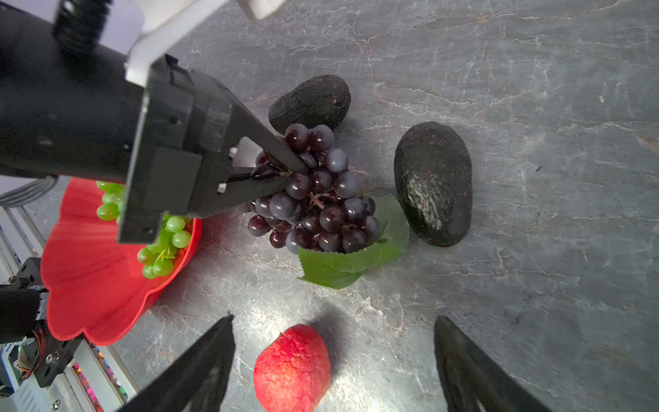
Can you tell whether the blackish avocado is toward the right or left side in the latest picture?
right
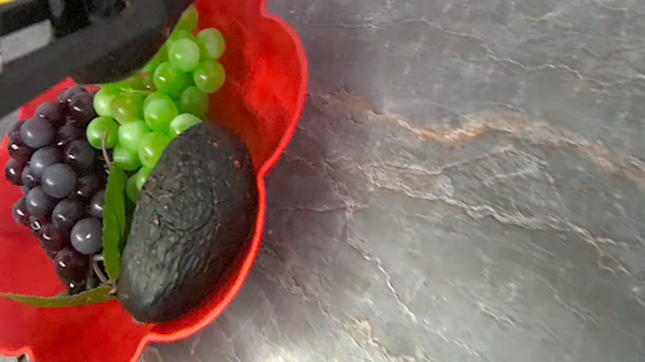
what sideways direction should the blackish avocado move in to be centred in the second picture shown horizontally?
right
